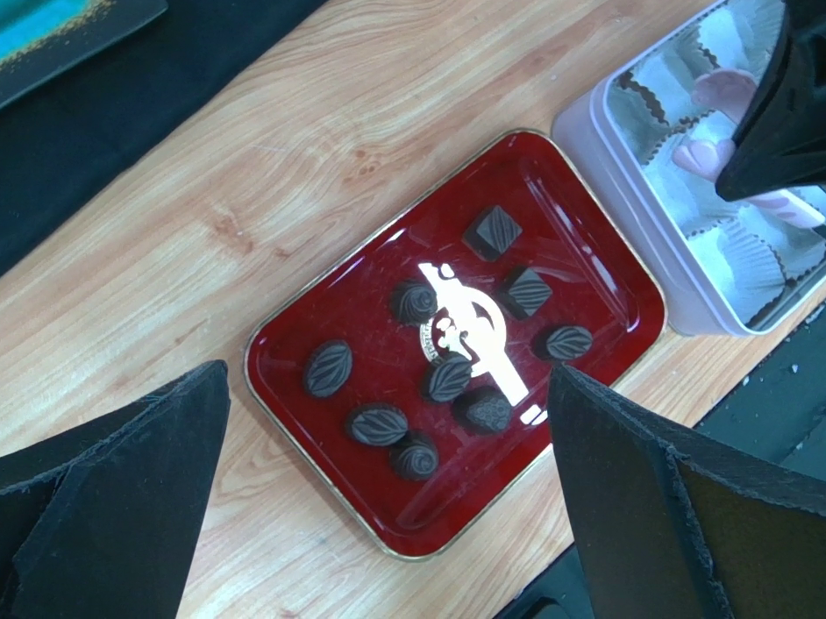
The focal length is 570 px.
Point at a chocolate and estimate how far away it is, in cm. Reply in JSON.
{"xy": [329, 363], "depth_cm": 32.0}
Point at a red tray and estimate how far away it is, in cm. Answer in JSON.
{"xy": [519, 177], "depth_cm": 36.8}
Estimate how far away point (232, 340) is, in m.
0.33
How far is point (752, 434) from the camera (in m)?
0.40
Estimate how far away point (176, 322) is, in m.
0.32
